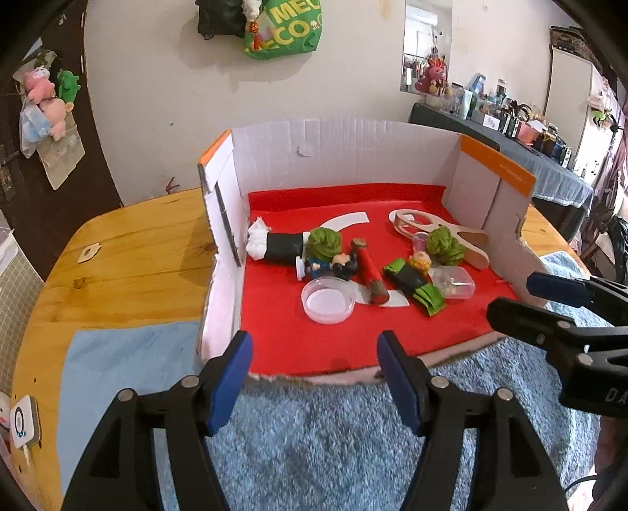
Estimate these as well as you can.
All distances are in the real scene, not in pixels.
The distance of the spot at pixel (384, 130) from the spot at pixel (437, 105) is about 111.8 centimeters.
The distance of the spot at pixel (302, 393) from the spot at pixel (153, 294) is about 17.7 centimeters.
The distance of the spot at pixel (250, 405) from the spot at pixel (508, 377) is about 19.9 centimeters.
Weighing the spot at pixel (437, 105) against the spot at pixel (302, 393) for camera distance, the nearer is the spot at pixel (302, 393).
